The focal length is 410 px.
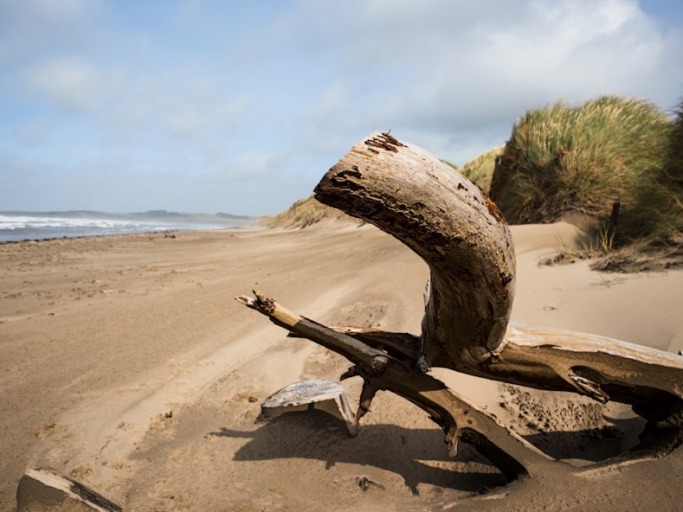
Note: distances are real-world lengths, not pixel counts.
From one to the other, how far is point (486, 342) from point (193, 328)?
14.8 ft

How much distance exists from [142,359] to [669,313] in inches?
201

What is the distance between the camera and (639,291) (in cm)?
416

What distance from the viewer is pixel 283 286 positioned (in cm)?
798

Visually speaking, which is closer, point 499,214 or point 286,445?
point 499,214

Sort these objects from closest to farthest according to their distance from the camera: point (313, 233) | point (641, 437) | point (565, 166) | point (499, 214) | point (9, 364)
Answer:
point (499, 214)
point (641, 437)
point (9, 364)
point (565, 166)
point (313, 233)

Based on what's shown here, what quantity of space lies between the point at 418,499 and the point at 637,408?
1.43 m

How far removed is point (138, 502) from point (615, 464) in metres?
2.63

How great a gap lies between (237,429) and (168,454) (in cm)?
52

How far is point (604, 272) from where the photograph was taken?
4987mm

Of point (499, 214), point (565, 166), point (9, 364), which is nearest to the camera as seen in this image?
point (499, 214)

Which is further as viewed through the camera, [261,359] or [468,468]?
[261,359]

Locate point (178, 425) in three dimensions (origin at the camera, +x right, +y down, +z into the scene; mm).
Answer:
(-1325, 1374, 3341)

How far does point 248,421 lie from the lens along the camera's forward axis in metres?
3.33

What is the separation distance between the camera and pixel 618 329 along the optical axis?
3.63 meters

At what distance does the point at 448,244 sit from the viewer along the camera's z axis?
64.5 inches

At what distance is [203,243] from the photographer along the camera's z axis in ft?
60.8

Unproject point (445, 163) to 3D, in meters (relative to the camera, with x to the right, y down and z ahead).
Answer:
(0.41, -0.37, 1.66)

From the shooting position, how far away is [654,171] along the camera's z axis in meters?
6.51

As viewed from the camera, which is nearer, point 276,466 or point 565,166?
point 276,466

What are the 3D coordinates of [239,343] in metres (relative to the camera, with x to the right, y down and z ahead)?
(-1.28, 1.09, 5.12)

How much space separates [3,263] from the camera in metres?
10.5

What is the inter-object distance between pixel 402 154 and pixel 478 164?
60.7 ft
